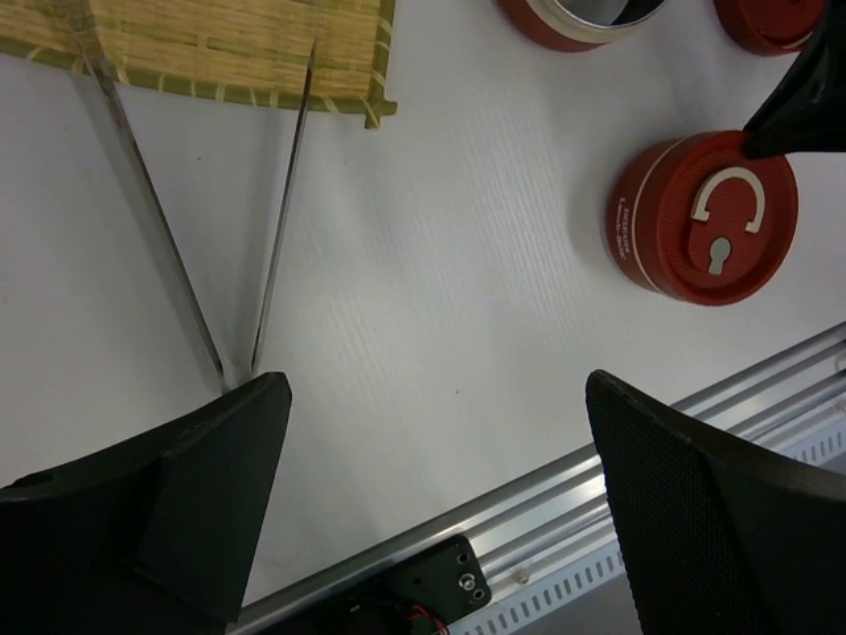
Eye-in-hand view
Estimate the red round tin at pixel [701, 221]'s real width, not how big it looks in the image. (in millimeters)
I'd say 124 mm.
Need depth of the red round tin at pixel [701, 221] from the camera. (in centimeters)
The camera is 33.4 cm from the red round tin at pixel [701, 221].
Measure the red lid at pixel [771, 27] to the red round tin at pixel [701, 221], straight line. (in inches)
Somewhere around 6.6 in.
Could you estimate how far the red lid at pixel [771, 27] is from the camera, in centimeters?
I'd estimate 37.0 cm.
